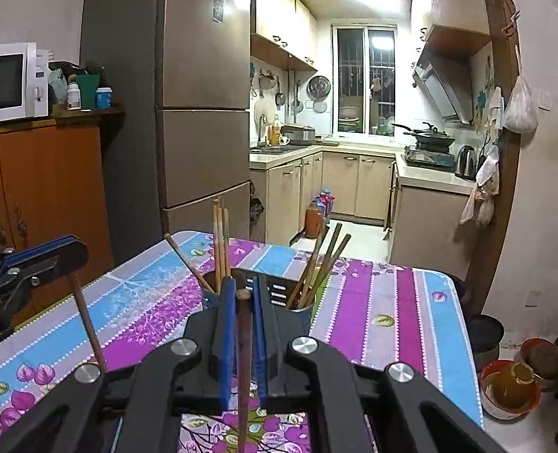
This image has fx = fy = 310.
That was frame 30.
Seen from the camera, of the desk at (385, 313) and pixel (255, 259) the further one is pixel (255, 259).
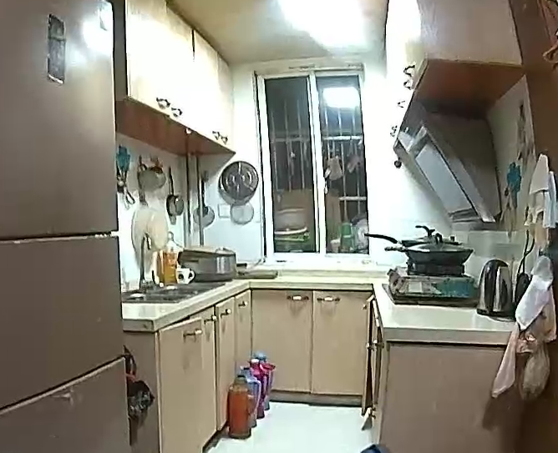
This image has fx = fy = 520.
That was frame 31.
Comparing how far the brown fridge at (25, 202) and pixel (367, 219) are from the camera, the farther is pixel (367, 219).
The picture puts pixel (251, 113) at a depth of 368 centimetres.
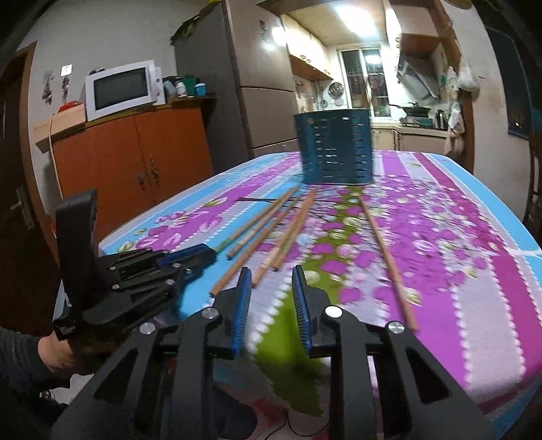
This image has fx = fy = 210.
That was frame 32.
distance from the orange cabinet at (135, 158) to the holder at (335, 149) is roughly 84 centimetres
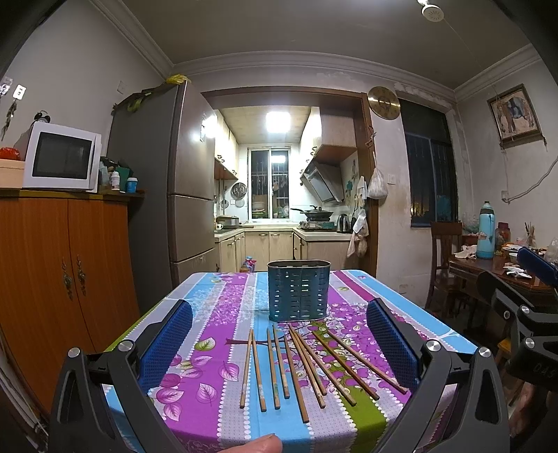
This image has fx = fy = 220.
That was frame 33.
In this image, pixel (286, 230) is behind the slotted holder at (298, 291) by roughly 287 centimetres.
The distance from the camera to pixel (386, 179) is 162 centimetres.
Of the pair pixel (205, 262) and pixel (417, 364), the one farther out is pixel (205, 262).
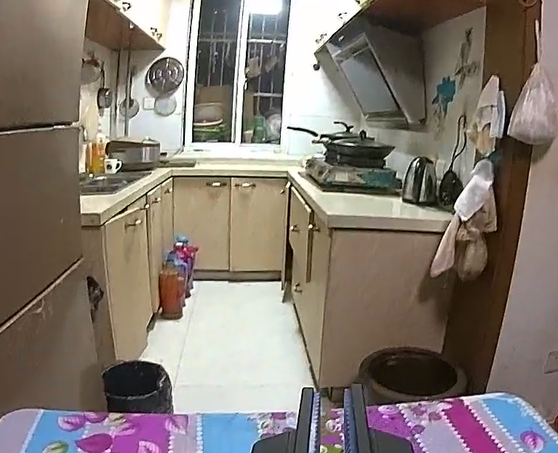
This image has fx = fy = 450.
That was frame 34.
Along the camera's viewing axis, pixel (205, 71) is 331 centimetres out.
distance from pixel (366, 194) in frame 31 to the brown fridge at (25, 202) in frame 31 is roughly 292 centimetres
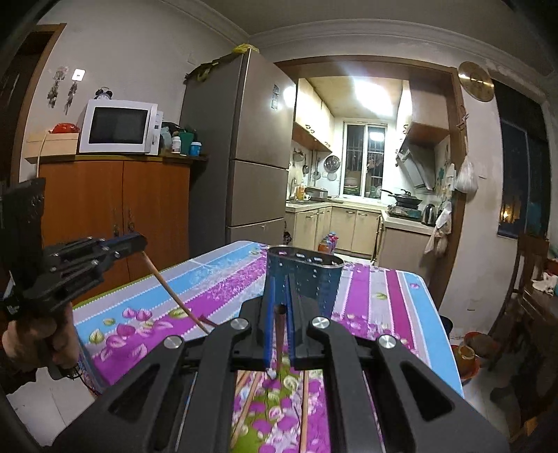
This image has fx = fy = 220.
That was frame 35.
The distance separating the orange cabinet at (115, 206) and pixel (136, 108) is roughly 44 centimetres.
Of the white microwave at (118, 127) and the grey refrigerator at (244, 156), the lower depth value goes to the white microwave.
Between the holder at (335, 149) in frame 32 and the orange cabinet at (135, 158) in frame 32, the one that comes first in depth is the holder.
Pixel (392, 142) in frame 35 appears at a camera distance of 306 centimetres.
